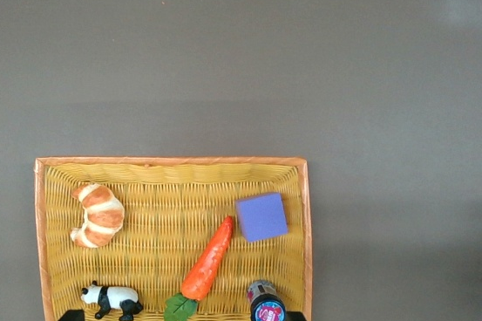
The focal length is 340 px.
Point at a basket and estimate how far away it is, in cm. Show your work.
Location: (177, 200)
Endpoints: (38, 252), (310, 252)
Apparent size = 310 - 38 = 272 px
True size ~ 39.7 cm
Distance from the camera = focal length * true size / apparent size = 340 * 39.7 / 272 = 49.6 cm
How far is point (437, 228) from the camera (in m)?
0.559
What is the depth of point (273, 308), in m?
0.474
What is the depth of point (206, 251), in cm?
52.8
